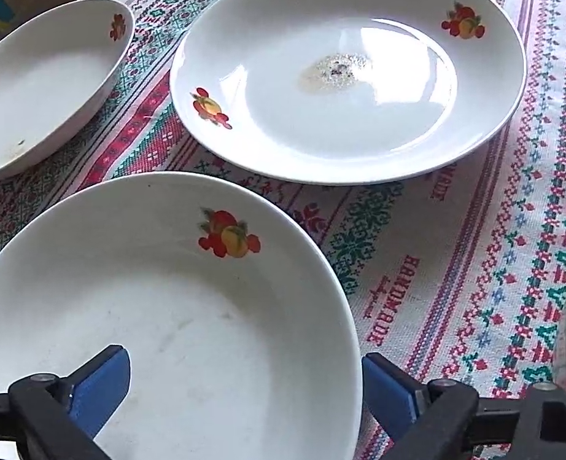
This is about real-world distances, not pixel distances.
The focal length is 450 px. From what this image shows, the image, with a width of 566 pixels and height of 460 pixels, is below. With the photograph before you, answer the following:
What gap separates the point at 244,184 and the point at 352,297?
0.259ft

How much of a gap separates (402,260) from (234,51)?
15.8 cm

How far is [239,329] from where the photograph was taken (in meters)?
0.18

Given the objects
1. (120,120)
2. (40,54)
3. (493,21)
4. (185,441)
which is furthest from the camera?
(40,54)

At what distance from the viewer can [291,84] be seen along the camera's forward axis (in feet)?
0.82

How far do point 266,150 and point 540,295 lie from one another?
0.466 ft

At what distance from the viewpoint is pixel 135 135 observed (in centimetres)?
25.7

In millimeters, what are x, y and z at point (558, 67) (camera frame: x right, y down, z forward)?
(165, -97, 224)

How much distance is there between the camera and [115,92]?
0.29 m

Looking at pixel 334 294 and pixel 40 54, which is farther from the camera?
pixel 40 54

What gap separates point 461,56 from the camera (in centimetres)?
22.8

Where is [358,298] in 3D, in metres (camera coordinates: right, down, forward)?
(0.030, 0.027, 0.181)

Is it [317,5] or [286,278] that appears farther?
[317,5]

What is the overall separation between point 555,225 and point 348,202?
3.78 inches

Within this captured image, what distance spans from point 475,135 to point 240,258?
0.11 m

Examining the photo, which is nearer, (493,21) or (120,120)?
(493,21)

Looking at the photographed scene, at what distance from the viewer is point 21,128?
0.28m

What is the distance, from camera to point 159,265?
7.48 inches

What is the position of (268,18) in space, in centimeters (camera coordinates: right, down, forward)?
(-0.7, -13.3, 26.5)

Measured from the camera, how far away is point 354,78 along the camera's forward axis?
0.24m

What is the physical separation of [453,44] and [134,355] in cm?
23.1

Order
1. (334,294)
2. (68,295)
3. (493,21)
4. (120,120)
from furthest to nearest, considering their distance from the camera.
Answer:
(120,120) → (493,21) → (68,295) → (334,294)

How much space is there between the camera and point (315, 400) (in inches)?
5.59
